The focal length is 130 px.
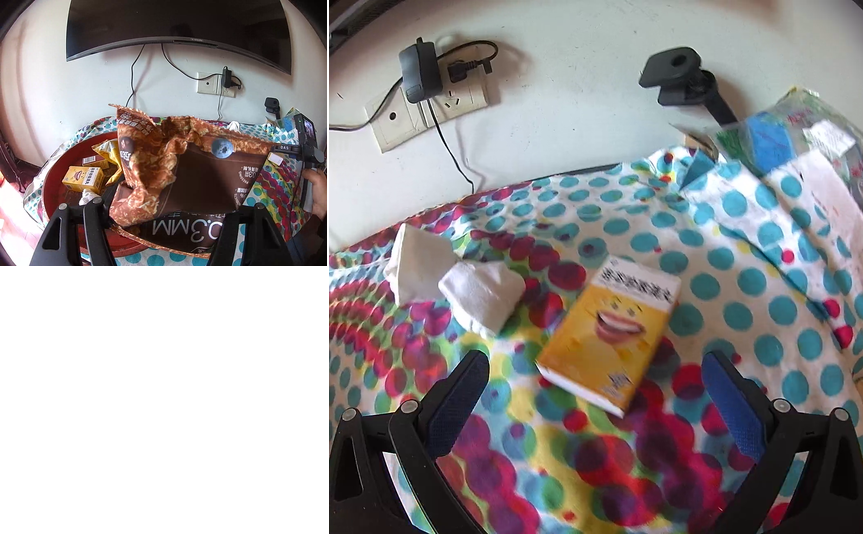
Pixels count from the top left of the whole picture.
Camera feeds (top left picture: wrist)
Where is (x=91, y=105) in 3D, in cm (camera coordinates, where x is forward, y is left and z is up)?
(51.6, 33.2, 17.1)

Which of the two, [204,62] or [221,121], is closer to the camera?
[204,62]

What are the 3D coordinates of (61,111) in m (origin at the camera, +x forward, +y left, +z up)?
(0.535, 0.565, 0.168)

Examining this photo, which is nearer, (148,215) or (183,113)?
(148,215)

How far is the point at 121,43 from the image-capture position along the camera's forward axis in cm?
29.1

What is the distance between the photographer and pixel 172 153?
62 millimetres

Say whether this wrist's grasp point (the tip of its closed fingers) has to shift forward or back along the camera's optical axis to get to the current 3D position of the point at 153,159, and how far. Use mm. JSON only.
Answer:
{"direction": "back", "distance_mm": 66}

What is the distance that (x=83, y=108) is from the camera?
0.525 metres

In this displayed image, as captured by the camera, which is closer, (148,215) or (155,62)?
(148,215)

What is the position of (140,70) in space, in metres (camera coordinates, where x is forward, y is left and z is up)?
(0.433, 0.083, 0.277)

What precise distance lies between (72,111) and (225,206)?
726 millimetres

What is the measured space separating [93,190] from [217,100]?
0.530m

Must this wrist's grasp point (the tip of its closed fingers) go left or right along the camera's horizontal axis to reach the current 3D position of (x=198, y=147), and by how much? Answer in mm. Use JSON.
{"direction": "right", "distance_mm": 19}

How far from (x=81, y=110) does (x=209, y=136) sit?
65.0 centimetres

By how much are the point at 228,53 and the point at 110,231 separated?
0.647m

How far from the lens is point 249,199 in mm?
195

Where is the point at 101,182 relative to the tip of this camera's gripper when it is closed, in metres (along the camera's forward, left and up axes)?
(0.100, 0.125, -0.050)

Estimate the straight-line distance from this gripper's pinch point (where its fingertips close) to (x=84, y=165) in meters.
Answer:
0.214

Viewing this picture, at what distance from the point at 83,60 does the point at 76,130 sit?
389 mm

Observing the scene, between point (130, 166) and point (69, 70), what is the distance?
0.664 metres

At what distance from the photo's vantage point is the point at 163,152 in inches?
2.59

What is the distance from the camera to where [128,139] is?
0.069 metres

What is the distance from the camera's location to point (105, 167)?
27.0 cm

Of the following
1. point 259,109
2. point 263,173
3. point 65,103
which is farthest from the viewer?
point 65,103

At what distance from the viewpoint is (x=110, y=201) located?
2.91 inches

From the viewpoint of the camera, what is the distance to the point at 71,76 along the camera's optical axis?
0.433 metres

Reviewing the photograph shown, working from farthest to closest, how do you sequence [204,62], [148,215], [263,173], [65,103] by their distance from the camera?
1. [65,103]
2. [204,62]
3. [263,173]
4. [148,215]
